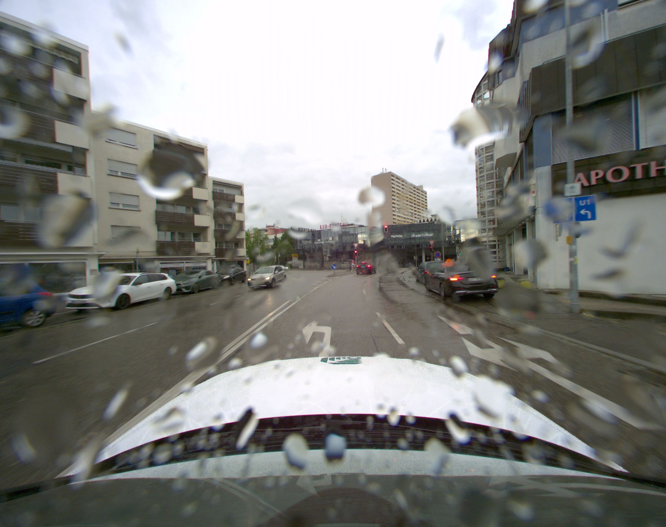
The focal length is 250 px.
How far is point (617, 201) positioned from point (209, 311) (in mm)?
15321

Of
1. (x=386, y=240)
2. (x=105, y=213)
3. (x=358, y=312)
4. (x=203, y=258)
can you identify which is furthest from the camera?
(x=386, y=240)

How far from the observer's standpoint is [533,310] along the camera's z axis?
22.3 ft

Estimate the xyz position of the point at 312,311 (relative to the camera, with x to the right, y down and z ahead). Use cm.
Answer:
(-78, 152, 772)

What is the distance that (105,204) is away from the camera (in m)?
20.8

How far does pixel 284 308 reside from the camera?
27.6ft

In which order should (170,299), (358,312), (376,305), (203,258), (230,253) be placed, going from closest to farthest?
(358,312) < (376,305) < (170,299) < (203,258) < (230,253)

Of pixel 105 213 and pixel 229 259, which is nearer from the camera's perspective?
pixel 105 213

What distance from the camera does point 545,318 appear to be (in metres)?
6.24

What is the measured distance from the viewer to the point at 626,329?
197 inches

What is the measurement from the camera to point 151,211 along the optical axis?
23079mm

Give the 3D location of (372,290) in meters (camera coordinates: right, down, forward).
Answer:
(1.83, 1.48, 13.11)

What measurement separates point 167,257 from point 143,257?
185 cm

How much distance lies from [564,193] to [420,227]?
6872cm

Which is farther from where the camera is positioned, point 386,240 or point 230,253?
point 386,240

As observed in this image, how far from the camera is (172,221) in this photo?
23932mm

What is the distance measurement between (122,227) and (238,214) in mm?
18105

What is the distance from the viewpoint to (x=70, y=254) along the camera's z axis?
45.3 feet

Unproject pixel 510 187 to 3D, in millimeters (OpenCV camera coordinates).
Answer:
(4810, -2048, 6926)

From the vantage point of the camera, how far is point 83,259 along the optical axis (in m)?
14.2

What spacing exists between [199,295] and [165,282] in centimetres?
197

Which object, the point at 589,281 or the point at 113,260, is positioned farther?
the point at 113,260

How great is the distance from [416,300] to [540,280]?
548cm
